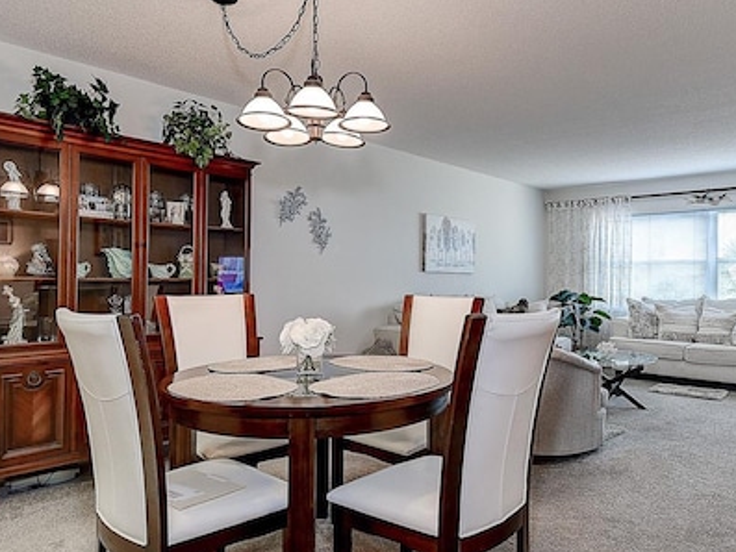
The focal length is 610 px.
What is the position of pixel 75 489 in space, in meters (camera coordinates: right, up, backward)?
(-1.46, -1.08, -3.18)

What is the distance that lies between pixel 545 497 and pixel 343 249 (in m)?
2.86

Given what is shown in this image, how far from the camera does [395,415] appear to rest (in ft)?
5.85

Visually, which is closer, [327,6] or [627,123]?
[327,6]

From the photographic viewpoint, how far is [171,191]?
12.4 feet

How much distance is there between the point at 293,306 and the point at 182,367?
7.12ft

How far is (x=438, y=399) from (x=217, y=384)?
2.36 ft

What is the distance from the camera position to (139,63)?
11.9 ft

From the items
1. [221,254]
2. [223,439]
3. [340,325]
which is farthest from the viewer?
[340,325]

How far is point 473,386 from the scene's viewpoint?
59.7 inches

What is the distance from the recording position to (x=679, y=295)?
269 inches

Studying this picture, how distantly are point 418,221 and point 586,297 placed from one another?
2439 mm

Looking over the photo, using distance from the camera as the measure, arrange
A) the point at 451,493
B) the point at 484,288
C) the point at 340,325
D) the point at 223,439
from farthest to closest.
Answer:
the point at 484,288 > the point at 340,325 > the point at 223,439 > the point at 451,493

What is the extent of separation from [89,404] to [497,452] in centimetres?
112

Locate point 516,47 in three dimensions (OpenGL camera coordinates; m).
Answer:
(0.78, 1.19, -3.12)

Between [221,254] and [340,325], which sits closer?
[221,254]

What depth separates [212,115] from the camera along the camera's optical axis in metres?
4.33

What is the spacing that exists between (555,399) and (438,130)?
8.03 ft

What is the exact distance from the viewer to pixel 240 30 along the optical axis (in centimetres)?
305

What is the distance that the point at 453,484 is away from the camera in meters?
1.54

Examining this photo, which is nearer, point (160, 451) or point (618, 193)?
point (160, 451)

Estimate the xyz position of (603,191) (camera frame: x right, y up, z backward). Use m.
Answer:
(2.96, 1.06, -7.39)

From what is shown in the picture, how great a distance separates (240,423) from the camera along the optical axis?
67.6 inches
